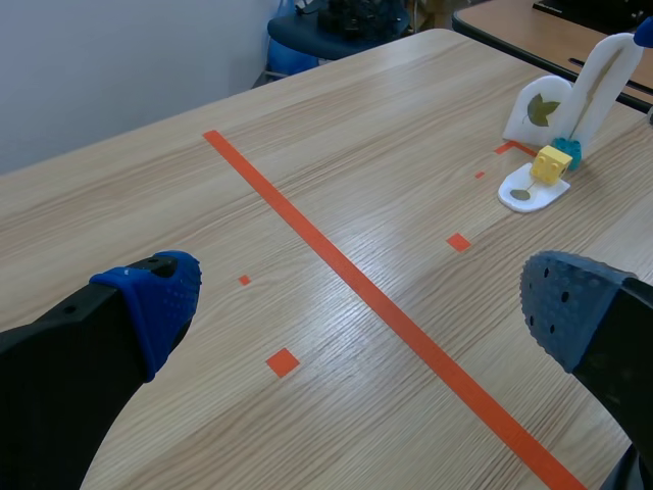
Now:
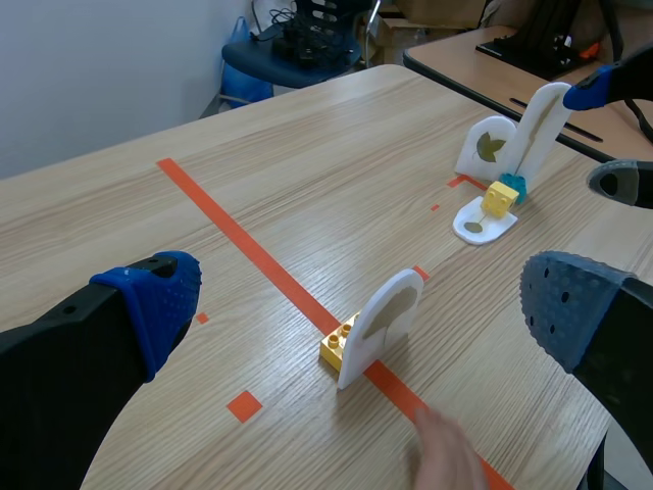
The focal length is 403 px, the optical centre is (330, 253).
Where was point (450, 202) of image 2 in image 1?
[496, 169]
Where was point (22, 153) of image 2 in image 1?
[85, 133]
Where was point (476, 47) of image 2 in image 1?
[534, 5]
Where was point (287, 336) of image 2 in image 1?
[325, 298]
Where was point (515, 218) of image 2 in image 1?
[568, 186]
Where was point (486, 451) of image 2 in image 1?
[523, 417]
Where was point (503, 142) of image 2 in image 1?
[557, 104]
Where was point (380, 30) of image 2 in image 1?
out of view
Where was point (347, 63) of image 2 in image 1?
[394, 33]
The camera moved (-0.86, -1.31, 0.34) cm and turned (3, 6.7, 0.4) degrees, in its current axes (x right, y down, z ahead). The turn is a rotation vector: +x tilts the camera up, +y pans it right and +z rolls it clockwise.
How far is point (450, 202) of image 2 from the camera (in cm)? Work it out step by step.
Match in image 1: (496, 169)
Lens distortion: small
With the camera's turn undone = (496, 169) rotated by (-3, -6.7, -0.4) degrees = (441, 193)
Disparity in x = 441 − 450 = -9 px, too small to triangulate
Depth by eye ≈ 51.5 cm
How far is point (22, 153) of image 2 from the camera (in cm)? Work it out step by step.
Match in image 1: (85, 133)
Lens distortion: small
With the camera's turn undone = (85, 133) rotated by (-3, -6.7, -0.4) degrees = (19, 149)
Disparity in y = 149 − 153 = -4 px, too small to triangulate
Depth by eye ≈ 90.9 cm
